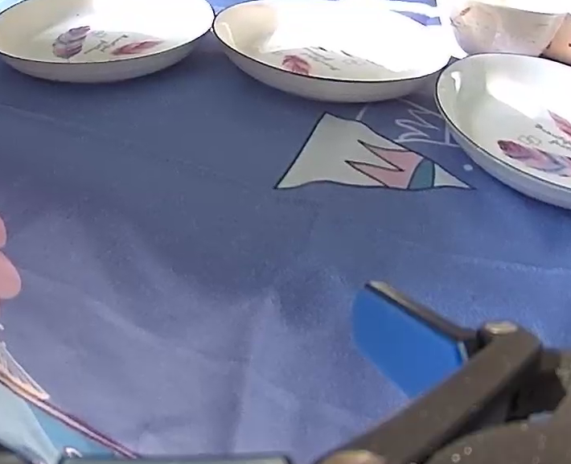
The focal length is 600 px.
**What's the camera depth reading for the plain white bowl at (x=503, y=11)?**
approximately 44.3cm

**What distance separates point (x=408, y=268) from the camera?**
approximately 28.5cm

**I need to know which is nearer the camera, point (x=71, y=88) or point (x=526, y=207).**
point (x=526, y=207)

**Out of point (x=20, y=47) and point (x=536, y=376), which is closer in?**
point (x=536, y=376)

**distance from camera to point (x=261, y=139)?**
approximately 36.6cm

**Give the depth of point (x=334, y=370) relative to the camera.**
approximately 26.3cm

